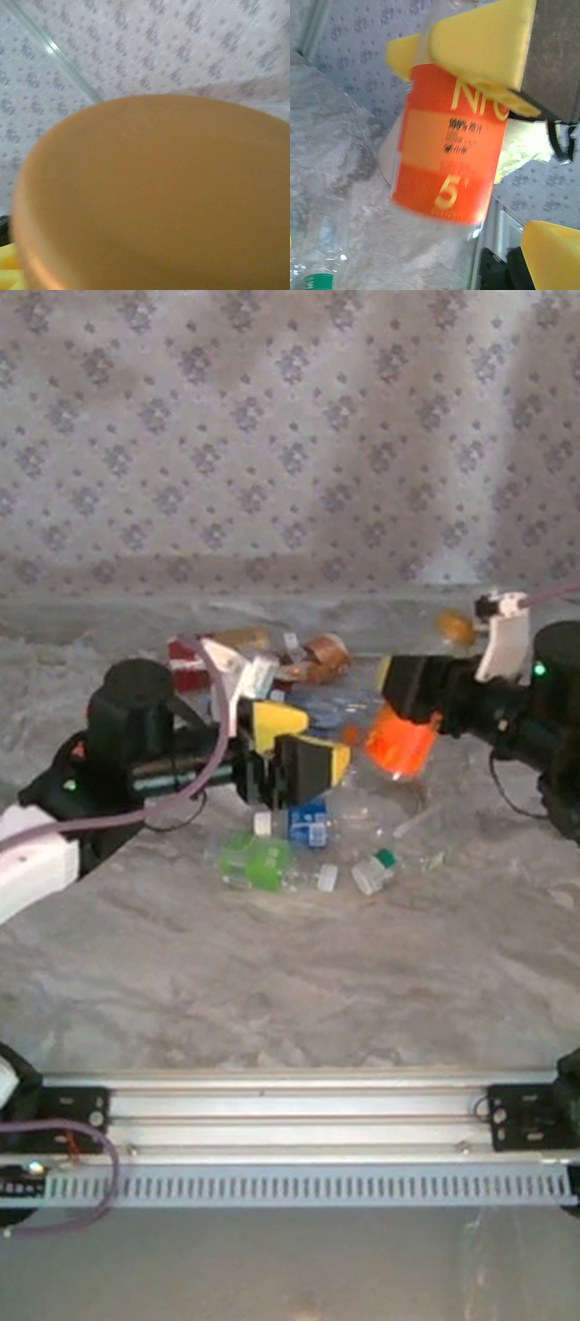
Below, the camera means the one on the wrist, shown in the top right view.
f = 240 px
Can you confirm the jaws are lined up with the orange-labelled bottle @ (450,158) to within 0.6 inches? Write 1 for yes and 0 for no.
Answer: 0
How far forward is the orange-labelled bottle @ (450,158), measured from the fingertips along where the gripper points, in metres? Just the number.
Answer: 0.032
